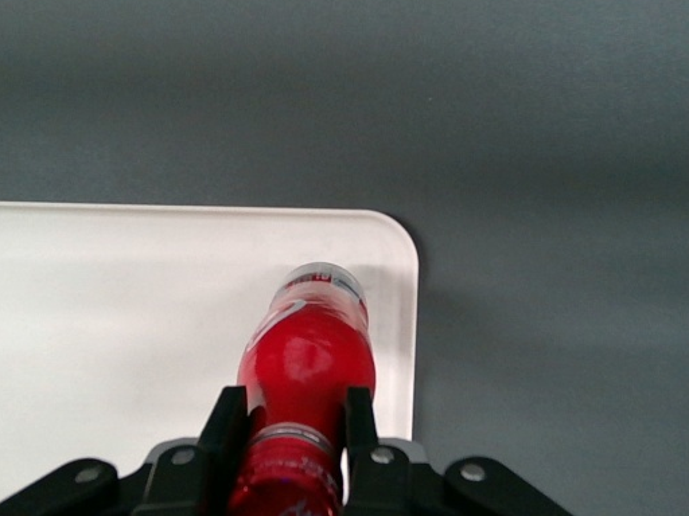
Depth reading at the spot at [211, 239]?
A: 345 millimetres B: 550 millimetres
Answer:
A
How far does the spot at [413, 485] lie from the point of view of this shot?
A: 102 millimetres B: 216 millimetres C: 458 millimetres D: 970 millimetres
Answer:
A
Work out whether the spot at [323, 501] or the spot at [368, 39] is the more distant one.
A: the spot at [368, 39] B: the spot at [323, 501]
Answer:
A
